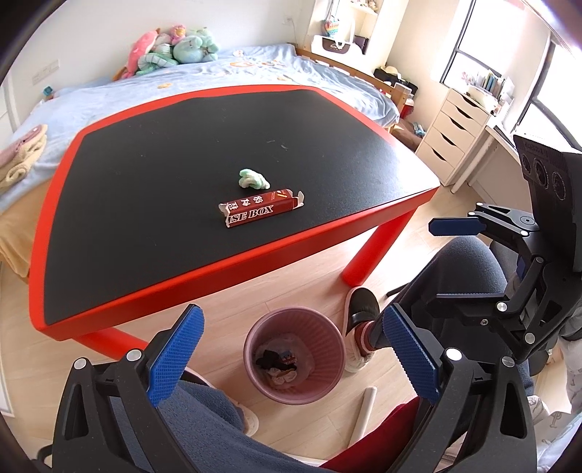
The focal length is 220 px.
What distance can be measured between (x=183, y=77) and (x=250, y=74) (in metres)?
0.311

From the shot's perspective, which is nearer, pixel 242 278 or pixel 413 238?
pixel 242 278

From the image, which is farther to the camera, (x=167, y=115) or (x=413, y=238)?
(x=413, y=238)

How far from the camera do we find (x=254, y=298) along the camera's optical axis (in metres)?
0.669

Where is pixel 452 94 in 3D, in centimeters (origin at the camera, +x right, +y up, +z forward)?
(105.7, 100.5, 94.0)

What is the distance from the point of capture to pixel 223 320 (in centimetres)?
61.2

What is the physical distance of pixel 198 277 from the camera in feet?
0.635

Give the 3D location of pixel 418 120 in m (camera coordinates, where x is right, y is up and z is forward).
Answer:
(1.250, 1.259, 1.725)

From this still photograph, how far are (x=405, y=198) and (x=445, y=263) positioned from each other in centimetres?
11.9

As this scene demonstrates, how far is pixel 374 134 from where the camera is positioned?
0.435 meters

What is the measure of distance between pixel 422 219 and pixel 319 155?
96.3cm

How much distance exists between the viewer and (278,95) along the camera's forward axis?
0.477 metres

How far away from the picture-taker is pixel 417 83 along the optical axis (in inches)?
59.50

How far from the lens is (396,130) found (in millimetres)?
1542

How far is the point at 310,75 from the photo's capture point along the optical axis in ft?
3.081

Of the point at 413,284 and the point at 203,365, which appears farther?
the point at 203,365

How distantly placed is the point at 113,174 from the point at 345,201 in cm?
34.2
